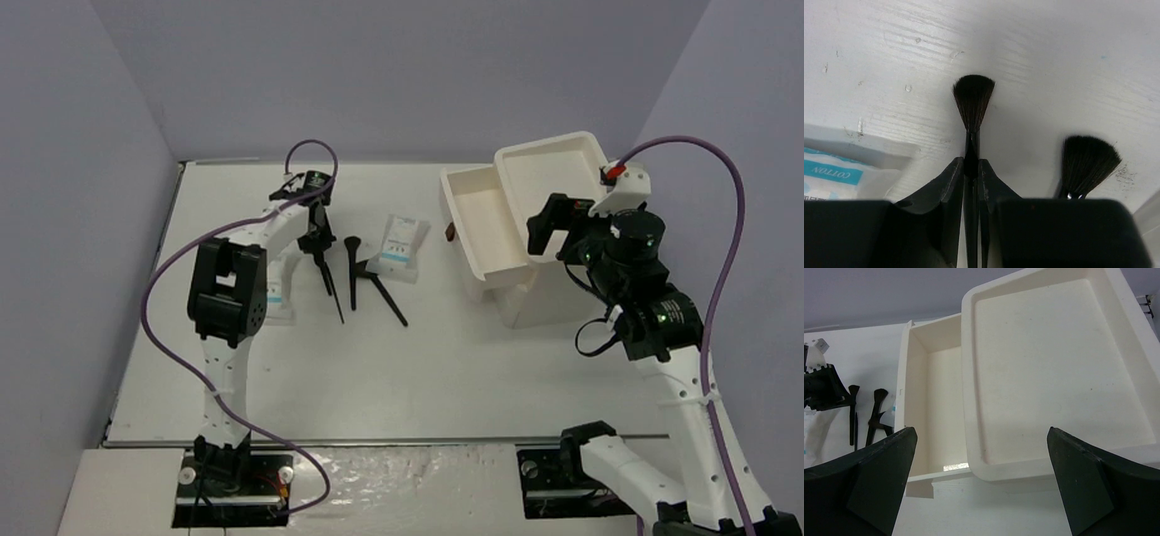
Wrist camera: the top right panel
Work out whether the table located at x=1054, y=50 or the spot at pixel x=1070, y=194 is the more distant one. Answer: The spot at pixel x=1070, y=194.
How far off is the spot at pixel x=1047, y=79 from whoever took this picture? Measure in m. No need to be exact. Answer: ~0.13 metres.
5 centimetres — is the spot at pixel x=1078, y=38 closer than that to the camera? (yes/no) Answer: No.
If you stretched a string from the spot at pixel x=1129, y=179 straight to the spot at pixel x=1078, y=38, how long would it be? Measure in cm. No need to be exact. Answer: ~11 centimetres.
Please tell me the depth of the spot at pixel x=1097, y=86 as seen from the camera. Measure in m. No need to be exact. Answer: ~0.13 metres.
